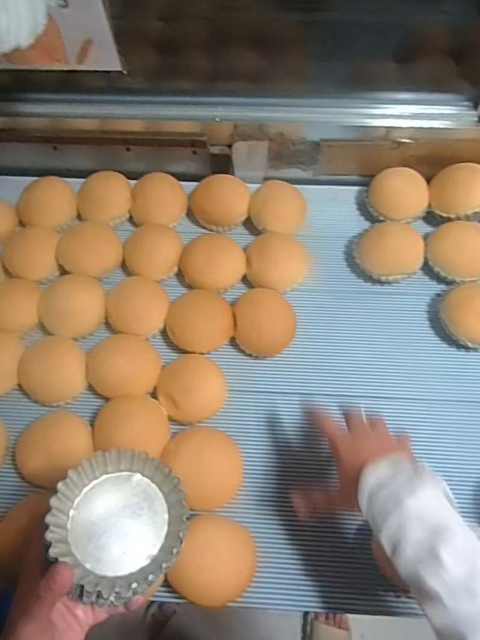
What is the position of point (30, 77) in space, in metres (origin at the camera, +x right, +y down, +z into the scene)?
(-0.373, -0.431, 0.797)

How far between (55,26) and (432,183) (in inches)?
22.67

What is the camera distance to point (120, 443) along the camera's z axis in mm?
532

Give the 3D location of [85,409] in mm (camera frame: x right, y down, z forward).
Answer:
(-207, 120, 599)

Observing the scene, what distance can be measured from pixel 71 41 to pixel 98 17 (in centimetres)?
5.8

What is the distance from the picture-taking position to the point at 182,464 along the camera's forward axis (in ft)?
1.655

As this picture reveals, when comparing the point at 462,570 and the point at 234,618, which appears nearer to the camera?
the point at 462,570

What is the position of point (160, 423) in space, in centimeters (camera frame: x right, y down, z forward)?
(-9.8, 12.7, 55.2)

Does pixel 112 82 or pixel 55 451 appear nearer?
pixel 55 451

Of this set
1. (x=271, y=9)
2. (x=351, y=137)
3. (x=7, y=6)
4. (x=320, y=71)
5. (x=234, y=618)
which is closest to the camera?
(x=7, y=6)

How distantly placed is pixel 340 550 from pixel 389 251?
40.2 centimetres

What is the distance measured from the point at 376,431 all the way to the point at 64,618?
327 mm

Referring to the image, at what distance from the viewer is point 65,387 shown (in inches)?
23.04

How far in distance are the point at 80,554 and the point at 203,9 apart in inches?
41.50

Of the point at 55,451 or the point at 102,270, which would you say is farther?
the point at 102,270

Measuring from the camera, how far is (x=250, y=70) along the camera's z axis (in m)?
0.823

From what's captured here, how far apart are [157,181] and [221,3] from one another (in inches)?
21.62

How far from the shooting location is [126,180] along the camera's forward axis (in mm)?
710

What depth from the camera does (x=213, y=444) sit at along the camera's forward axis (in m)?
0.519

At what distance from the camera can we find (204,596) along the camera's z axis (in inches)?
18.02

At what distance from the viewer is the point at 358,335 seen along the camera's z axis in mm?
647

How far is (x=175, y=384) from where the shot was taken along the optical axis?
55.4cm

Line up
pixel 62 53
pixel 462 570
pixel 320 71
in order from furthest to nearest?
pixel 320 71 → pixel 62 53 → pixel 462 570
